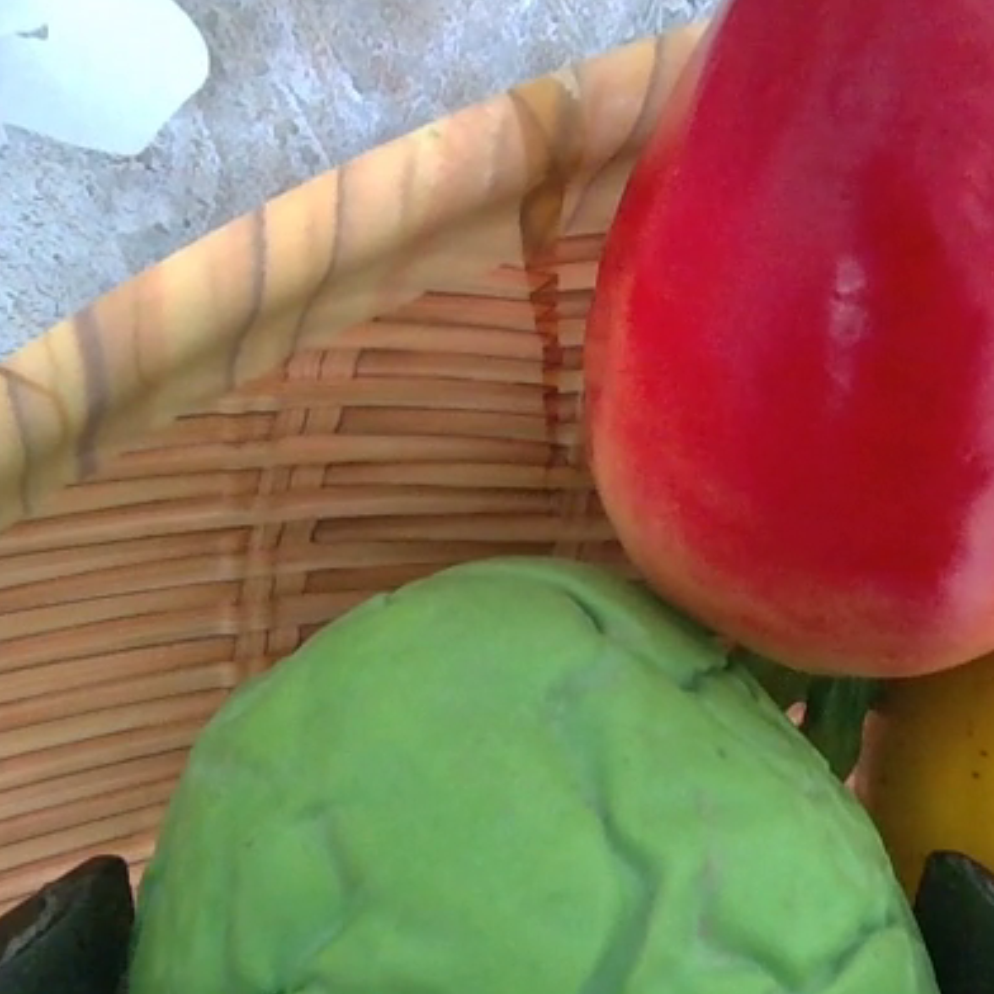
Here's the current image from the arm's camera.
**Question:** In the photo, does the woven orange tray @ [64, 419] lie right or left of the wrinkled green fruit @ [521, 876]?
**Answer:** left

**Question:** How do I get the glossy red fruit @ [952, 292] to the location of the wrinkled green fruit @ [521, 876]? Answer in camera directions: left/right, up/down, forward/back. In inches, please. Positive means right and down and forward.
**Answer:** (-1.1, 1.6, 0.1)

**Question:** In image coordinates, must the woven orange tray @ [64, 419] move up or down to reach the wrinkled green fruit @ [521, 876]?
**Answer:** down

